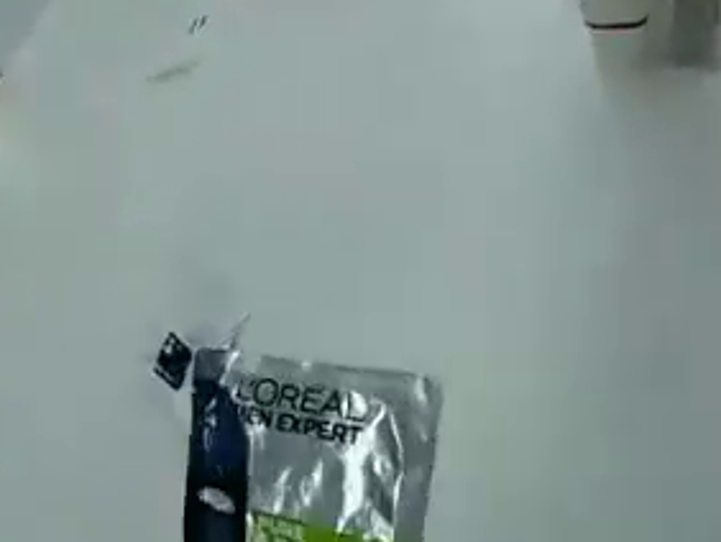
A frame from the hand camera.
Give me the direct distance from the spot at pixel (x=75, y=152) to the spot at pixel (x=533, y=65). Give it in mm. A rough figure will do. 365 mm or so.
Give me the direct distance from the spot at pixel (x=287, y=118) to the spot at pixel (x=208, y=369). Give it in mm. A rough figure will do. 131 mm or so.
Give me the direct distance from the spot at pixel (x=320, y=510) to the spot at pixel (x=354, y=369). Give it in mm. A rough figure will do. 58 mm or so.
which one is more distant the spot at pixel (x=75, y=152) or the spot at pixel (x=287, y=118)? I'd go with the spot at pixel (x=75, y=152).
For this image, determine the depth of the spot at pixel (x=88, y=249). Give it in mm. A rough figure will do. 340 mm from the camera.
